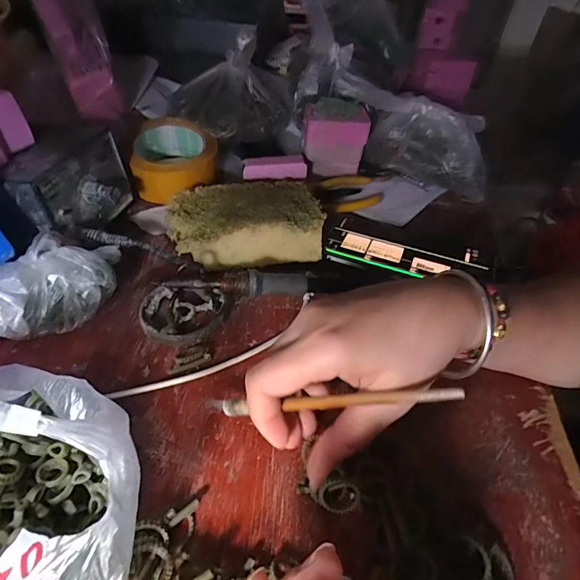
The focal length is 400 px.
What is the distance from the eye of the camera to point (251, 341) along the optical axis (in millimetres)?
322

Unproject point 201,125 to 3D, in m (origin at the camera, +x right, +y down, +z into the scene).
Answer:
(-0.101, -0.189, 0.462)

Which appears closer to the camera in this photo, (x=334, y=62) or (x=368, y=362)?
(x=368, y=362)

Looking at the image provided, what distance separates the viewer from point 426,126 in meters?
0.469

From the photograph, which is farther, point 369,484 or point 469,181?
point 469,181

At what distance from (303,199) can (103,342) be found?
0.219 m

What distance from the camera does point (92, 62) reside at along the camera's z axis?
41.4 centimetres

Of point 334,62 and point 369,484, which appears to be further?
point 334,62

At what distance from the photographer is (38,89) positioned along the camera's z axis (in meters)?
0.524

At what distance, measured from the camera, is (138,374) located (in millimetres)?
294

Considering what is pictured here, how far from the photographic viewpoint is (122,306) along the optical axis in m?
0.342

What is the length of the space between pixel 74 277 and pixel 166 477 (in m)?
0.164

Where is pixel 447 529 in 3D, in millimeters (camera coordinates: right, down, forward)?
(85, 130, 218)

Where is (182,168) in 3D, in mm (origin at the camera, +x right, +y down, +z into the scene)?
(-118, -135, 445)

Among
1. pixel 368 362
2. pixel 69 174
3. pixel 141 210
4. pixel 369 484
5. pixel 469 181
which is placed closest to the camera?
pixel 368 362

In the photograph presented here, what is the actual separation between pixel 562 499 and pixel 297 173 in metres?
0.366

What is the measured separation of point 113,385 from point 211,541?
12.7cm

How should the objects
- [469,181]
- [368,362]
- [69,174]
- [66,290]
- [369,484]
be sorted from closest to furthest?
[368,362], [369,484], [66,290], [69,174], [469,181]

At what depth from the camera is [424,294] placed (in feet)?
0.727

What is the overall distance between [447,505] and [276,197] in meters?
0.284

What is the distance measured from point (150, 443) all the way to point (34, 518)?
78mm

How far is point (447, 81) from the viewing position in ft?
1.821

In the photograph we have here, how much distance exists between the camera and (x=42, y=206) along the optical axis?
317 millimetres
